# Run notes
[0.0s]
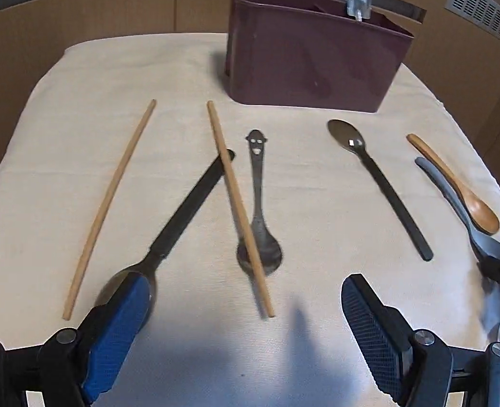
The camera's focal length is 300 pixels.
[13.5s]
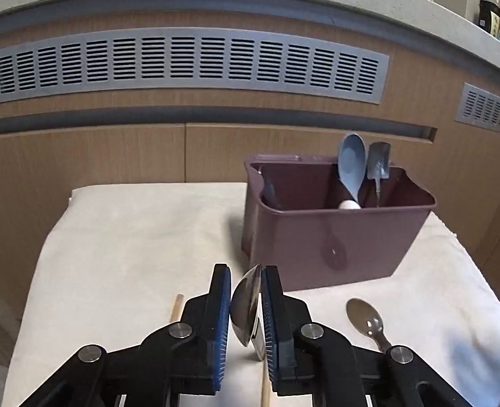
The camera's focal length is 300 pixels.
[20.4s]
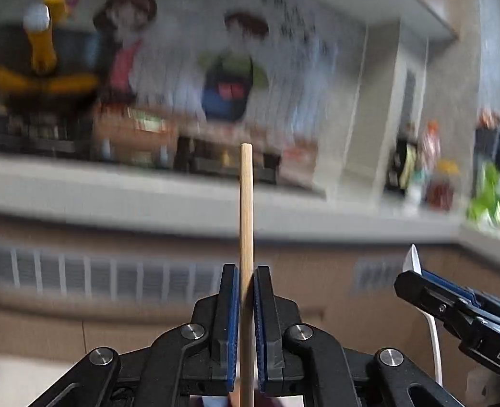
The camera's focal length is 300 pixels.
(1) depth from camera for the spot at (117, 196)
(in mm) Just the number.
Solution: 312
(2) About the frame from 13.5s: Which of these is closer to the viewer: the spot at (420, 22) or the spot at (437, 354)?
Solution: spot at (437, 354)
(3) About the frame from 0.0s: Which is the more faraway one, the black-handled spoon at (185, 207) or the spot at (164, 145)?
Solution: spot at (164, 145)
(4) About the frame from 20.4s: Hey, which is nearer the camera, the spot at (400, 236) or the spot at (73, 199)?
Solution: spot at (73, 199)
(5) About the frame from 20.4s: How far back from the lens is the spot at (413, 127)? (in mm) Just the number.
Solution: 921
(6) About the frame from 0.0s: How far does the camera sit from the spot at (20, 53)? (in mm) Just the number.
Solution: 327
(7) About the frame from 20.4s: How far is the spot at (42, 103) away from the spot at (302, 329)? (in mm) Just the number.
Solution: 541
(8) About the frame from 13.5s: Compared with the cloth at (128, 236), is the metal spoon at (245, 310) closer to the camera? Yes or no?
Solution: yes
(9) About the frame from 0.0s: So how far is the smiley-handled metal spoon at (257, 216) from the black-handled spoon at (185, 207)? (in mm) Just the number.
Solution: 49
